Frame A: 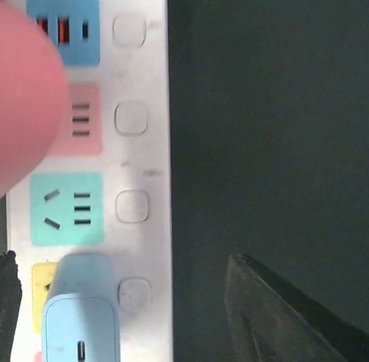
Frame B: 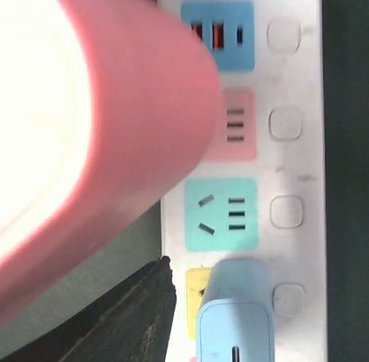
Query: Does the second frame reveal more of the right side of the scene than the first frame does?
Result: no
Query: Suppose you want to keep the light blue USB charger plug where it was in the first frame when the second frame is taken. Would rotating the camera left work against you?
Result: yes
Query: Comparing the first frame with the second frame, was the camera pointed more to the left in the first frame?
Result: no
